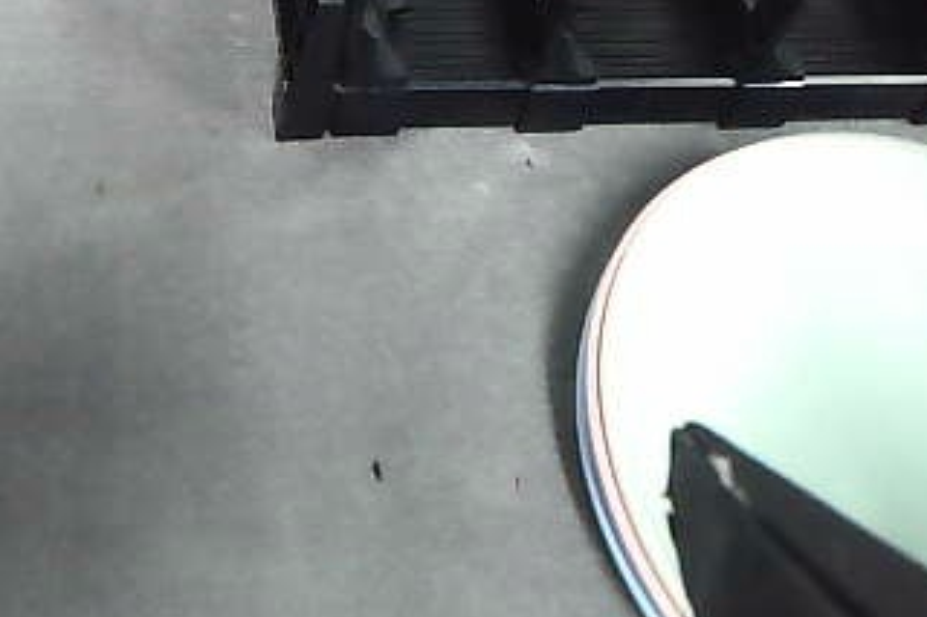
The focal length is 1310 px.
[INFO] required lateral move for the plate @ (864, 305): right
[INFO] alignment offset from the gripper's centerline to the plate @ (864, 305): 19 centimetres to the right, 13 centimetres down
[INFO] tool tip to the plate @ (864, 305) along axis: 28 centimetres
